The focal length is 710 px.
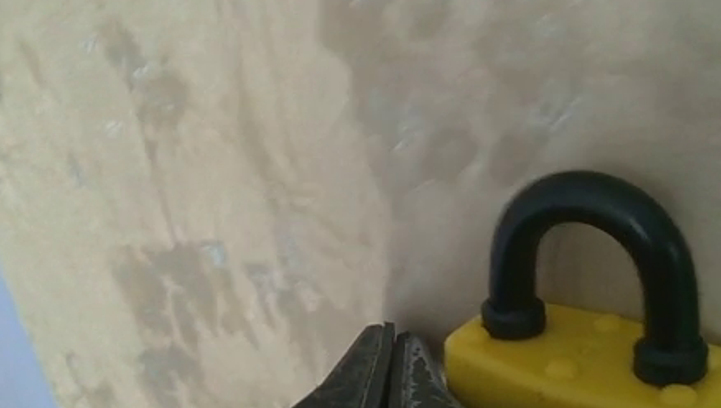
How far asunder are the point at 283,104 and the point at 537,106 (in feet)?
0.18

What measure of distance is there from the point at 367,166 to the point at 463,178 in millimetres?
21

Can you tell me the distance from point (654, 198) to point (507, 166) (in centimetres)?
2.5

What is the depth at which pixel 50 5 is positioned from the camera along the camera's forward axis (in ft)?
0.59

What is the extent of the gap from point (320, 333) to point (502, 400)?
6.5cm

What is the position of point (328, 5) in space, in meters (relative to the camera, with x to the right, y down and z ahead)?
(-0.005, -0.035, 0.129)

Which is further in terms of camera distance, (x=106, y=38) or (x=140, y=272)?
(x=140, y=272)

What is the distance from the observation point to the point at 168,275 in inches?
7.83

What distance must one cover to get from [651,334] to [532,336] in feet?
0.07

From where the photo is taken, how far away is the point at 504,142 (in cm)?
11.7

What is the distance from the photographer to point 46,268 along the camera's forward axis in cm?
24.3

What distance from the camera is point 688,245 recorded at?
104mm

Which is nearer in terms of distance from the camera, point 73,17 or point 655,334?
point 655,334

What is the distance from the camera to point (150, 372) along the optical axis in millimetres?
229

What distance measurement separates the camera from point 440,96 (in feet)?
0.40

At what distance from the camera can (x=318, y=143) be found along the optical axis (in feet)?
0.47

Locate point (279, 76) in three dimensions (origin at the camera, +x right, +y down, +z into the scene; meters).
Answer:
(-0.016, -0.025, 0.143)

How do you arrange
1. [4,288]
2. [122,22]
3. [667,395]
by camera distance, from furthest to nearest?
[4,288] > [122,22] > [667,395]

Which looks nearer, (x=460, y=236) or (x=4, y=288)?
(x=460, y=236)

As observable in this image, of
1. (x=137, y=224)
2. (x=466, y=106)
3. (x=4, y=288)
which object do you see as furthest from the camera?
(x=4, y=288)

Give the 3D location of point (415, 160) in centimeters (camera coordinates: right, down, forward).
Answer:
(1.0, -0.8, 13.0)

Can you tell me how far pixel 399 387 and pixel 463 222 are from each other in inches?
1.28

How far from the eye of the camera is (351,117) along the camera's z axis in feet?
0.45
